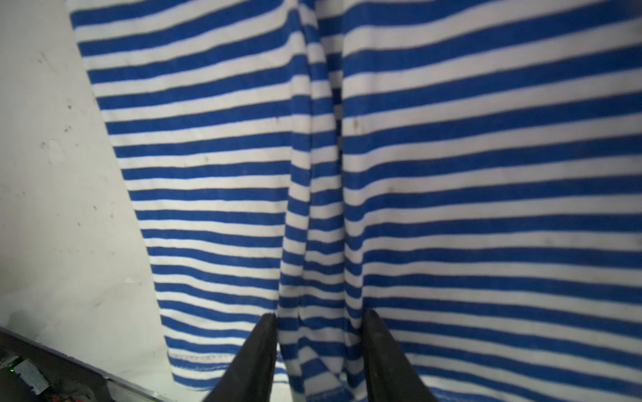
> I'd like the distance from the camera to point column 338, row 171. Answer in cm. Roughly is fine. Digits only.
8
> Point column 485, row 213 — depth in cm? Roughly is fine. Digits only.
7
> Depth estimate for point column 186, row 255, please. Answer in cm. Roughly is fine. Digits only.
12
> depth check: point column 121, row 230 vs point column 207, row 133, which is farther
point column 121, row 230
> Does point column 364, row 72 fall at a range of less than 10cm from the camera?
yes
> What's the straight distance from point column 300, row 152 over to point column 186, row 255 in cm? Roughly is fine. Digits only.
8
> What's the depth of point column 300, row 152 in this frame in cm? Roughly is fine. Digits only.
8
